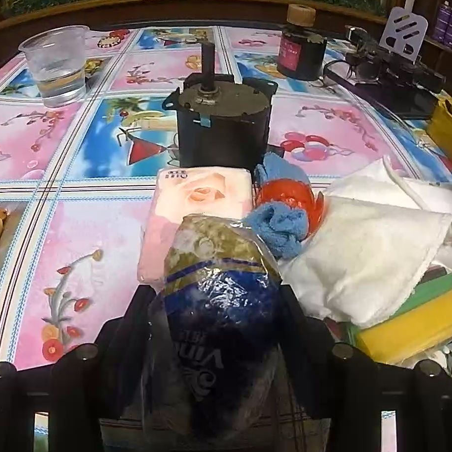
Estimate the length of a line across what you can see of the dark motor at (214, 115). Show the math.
Physical size ≈ 6.9 cm
Edge pixels: (174, 91), (266, 148)
Size in pixels = √((266 − 174)² + (148 − 91)²) = 108 px
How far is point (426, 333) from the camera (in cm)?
10.4
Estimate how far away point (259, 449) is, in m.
0.101
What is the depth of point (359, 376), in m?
0.064
